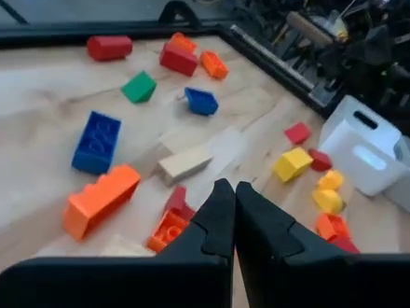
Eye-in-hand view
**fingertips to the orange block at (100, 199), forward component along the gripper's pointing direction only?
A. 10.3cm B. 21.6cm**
A.

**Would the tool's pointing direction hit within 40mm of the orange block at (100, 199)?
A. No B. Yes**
A.

